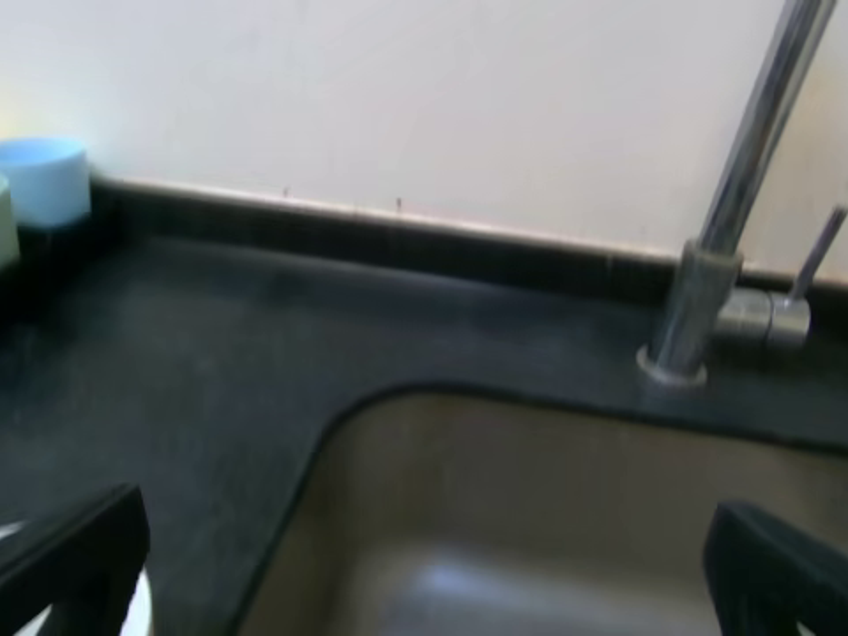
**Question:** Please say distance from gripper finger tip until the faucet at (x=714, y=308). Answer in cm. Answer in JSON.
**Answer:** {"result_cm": 33.2}

